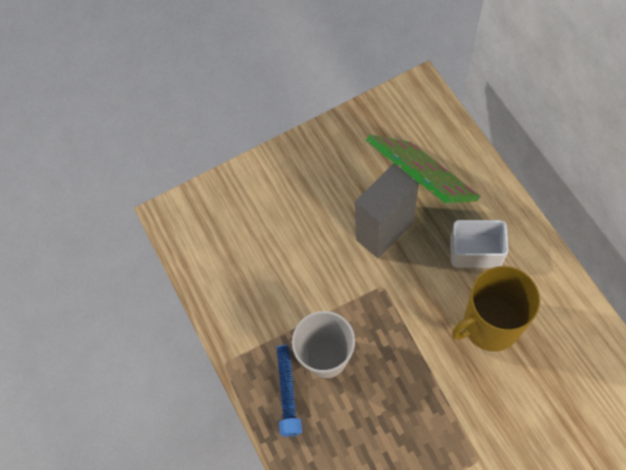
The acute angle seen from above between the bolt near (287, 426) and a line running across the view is 84°.
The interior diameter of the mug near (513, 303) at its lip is 8.7cm.
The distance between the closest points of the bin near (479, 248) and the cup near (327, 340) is 19.9cm.
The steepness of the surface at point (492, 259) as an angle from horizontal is 89°.
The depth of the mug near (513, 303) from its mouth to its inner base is 11.9cm.
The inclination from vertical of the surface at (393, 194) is 90°.
